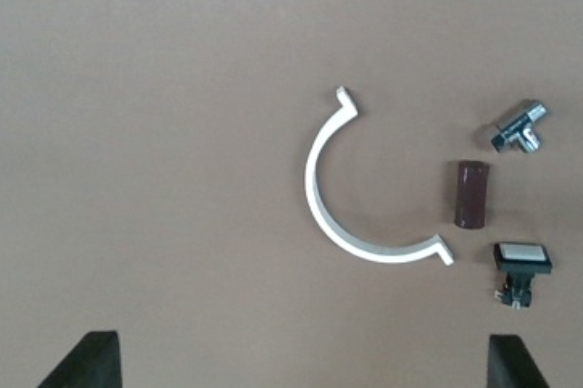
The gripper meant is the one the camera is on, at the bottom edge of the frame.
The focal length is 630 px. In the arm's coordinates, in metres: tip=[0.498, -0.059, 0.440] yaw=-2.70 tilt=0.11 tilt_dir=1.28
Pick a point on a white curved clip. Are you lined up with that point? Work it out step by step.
White curved clip: pixel (327, 226)
Spot straight below the gripper: (366, 119)
Offset right in the picture ≈ -0.038 m
Offset up in the picture ≈ -0.101 m
Picture right, in the arm's axes = (cos(yaw), sin(yaw)) = (cos(-2.70), sin(-2.70)) = (-0.904, -0.427)
Picture up, in the arm's axes = (-sin(yaw), cos(yaw)) = (0.427, -0.904)
Move = offset right * picture right + offset up * picture up = -0.038 * (-0.904, -0.427) + (-0.101) * (0.427, -0.904) = (-0.009, 0.108) m
Target = tip + move = (0.498, -0.059) + (-0.009, 0.108) = (0.489, 0.049) m
Distance to move = sqrt((-0.009)^2 + 0.108^2) = 0.108 m
Lined up (within 0.02 m)? 0.108 >= 0.02, so no
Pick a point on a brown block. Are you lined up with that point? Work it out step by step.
Brown block: pixel (471, 194)
Spot straight below the gripper: (366, 119)
Offset right in the picture ≈ 0.099 m
Offset up in the picture ≈ -0.070 m
Picture right, in the arm's axes = (cos(yaw), sin(yaw)) = (cos(-2.70), sin(-2.70)) = (-0.904, -0.427)
Picture up, in the arm's axes = (-sin(yaw), cos(yaw)) = (0.427, -0.904)
Move = offset right * picture right + offset up * picture up = 0.099 * (-0.904, -0.427) + (-0.070) * (0.427, -0.904) = (-0.119, 0.021) m
Target = tip + move = (0.498, -0.059) + (-0.119, 0.021) = (0.379, -0.038) m
Distance to move = sqrt((-0.119)^2 + 0.021^2) = 0.121 m
Lined up (within 0.02 m)? 0.121 >= 0.02, so no
